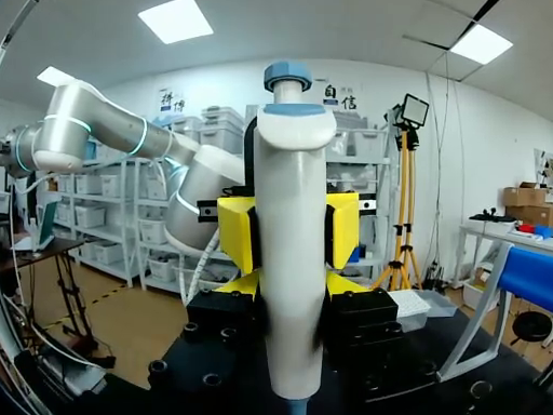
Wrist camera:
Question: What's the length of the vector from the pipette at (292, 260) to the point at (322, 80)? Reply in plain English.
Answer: Straight-line distance, the pipette at (292, 260) to the point at (322, 80): 2.59 metres.

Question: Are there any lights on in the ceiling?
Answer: Yes, there are.

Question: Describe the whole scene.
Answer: A gripper with yellow fingers holds an upright white tool with a blue knob on top, in the middle of a room that looks like a lab or workshop. A grey and white robot arm reaches in from the left, and behind it are shelves full of storage bins. On the right are a yellow tripod with a lamp, a blue chair and a white table with boxes on it.

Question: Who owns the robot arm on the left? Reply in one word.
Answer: Unknown

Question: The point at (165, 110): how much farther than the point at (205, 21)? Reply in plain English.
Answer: The offset in depth of the point at (165, 110) relative to the point at (205, 21) is 0.93 metres.

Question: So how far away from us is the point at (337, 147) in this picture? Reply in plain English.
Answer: The distance between the lens and the point at (337, 147) is 1.76 metres.

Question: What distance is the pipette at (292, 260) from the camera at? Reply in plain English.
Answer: Looking through the camera, the pipette at (292, 260) is about 0.07 metres away.

